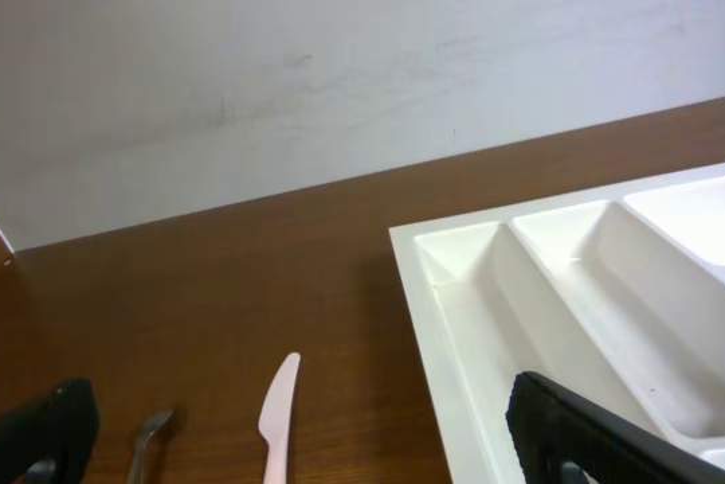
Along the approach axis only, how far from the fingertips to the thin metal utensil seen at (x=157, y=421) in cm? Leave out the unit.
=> 15.1
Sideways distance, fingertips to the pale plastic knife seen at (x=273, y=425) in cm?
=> 2.2 to the left
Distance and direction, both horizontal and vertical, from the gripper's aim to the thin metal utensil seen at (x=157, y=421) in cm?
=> 10.6 to the left and 17.8 down
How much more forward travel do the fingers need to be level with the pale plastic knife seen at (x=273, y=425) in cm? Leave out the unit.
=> 13.6
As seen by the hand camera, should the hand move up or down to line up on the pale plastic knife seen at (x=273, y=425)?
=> down
